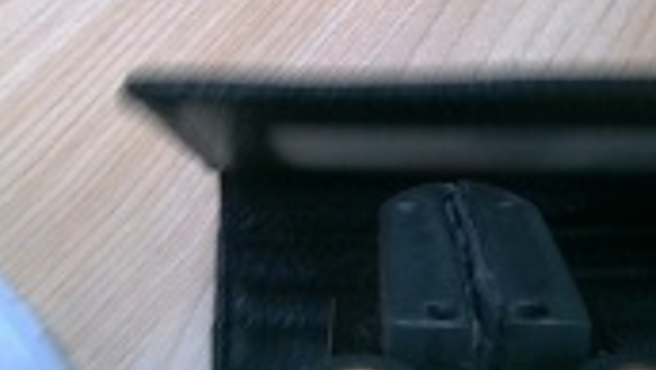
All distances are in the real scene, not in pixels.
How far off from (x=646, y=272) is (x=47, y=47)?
0.494 ft

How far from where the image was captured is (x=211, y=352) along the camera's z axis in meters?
0.17

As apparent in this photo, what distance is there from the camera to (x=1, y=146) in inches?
7.73

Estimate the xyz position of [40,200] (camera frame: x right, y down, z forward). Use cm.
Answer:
(-6.5, 0.4, 19.0)

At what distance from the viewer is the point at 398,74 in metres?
0.21

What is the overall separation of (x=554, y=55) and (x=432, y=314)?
15.0cm

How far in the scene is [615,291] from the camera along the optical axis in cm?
17.0

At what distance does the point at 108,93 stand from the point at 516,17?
105 mm

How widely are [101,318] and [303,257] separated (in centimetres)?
4.5

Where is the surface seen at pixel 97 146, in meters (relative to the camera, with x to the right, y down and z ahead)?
(-0.054, -0.009, 0.197)

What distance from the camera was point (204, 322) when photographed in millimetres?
177

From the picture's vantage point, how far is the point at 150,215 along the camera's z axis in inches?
7.42

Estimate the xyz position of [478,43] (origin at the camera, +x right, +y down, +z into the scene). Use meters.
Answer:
(0.039, -0.036, 0.212)

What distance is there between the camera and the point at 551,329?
2.84 inches

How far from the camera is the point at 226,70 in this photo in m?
0.21

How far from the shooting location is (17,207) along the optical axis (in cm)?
18.9
